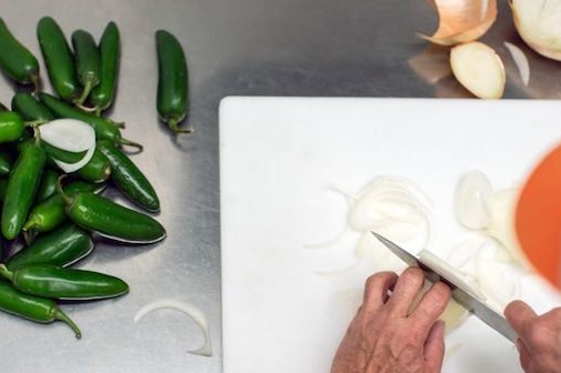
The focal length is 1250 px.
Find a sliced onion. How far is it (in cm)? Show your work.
Position in the image: (183, 310)
Opposite edges: (150, 302), (210, 338)
Size in pixels = √((210 − 150)² + (338 − 302)²) = 70 px
True size ≈ 5.2 cm
Distance = focal length × true size ÷ size in pixels = 1250 × 5.2 ÷ 70 = 92.9 cm
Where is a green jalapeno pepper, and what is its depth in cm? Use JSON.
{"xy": [63, 282], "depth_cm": 90.0}
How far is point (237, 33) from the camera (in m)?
1.063
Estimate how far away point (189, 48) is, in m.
1.050
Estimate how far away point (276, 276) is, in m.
0.924
